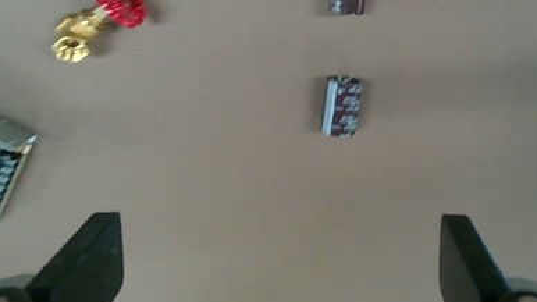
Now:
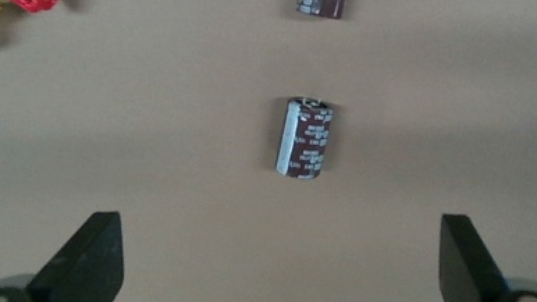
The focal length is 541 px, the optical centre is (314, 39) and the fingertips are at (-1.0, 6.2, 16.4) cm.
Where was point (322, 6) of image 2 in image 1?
[348, 6]
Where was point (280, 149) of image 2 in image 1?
[323, 117]
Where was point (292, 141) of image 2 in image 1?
[333, 110]
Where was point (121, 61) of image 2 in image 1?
[196, 59]
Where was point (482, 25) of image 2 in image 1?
[473, 9]
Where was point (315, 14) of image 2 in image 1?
[343, 12]
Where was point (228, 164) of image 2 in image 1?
[284, 131]
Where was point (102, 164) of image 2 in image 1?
[187, 139]
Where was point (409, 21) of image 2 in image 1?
[416, 10]
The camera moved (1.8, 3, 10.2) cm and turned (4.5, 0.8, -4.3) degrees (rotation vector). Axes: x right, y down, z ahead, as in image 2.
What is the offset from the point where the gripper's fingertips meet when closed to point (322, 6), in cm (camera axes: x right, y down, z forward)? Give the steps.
Match in image 1: (348, 6)
Lens distortion: small
Without the rotation = (348, 6) rotated by (-4.5, -0.8, 4.3) degrees = (341, 51)
Parallax in y = 51 − 6 = 45 px
Pixels from centre = 51 − 39 = 12 px
Depth = (focal length × move down − pixels from centre × move ahead) / parallax = (541 × 3 − 12 × 10.2) / 45 = (1623 − 122.4) / 45 = 1500.6 / 45 = 33.3 cm
Right of the camera = (x − centre x) × depth / focal length = (322 − 314) × 33.3 / 541 = 0.5 cm
Down from the camera = (y − centre y) × depth / focal length = (6 − 39) × 33.3 / 541 = -2.0 cm
From the fingertips = (right, down, depth) − fingertips = (0.5, -2.0, 33.3) − (-1.0, 6.2, 16.4) = (1.5, -8.2, 16.9) cm
Would closing now pinch that exact spot? no
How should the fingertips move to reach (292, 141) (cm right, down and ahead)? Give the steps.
Match in image 1: (333, 110)
Lens distortion: small
Without the rotation = (333, 110) rotated by (-4.5, -0.8, 4.3) degrees = (319, 155)
Parallax in x = 319 − 292 = 27 px
Pixels from centre = 319 − 314 = 5 px
Depth = (focal length × move right − pixels from centre × move ahead) / parallax = (541 × 1.8 − 5 × 10.2) / 27 = (973.8 − 51) / 27 = 922.8 / 27 = 34.2 cm
Right of the camera = (x − centre x) × depth / focal length = (292 − 314) × 34.2 / 541 = -1.4 cm
Down from the camera = (y − centre y) × depth / focal length = (141 − 39) × 34.2 / 541 = 6.4 cm
From the fingertips = (right, down, depth) − fingertips = (-1.4, 6.4, 34.2) − (-1.0, 6.2, 16.4) = (-0.4, 0.2, 17.8) cm
Would closing now pinch that exact spot? no
